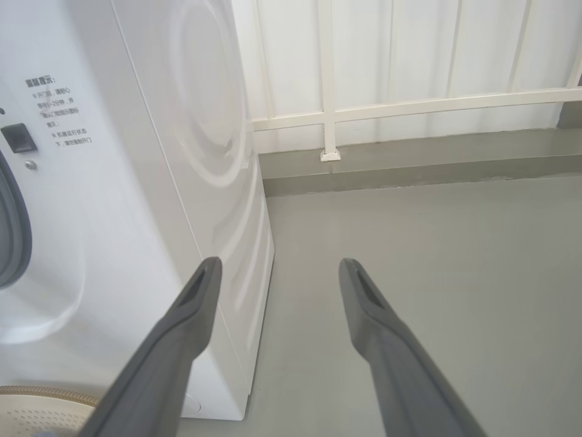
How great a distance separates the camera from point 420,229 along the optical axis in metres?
0.774

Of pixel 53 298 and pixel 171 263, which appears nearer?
pixel 171 263

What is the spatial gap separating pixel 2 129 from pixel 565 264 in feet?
2.949

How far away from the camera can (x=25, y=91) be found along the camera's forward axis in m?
0.173

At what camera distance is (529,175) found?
0.894 meters

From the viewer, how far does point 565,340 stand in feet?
1.614

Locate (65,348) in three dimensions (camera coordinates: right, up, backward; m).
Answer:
(-0.280, -0.162, -0.341)

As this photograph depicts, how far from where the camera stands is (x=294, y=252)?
0.758 m

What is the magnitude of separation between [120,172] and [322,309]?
49.2 cm

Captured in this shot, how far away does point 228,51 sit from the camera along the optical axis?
44.7 cm

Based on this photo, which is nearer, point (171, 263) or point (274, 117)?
point (171, 263)

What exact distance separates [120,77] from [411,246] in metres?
0.689

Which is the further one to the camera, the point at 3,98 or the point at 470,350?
the point at 470,350

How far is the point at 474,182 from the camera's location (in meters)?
0.916

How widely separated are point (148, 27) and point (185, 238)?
18.2cm

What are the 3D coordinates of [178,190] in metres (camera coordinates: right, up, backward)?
(-0.104, 0.025, -0.267)

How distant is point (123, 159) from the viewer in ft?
0.657
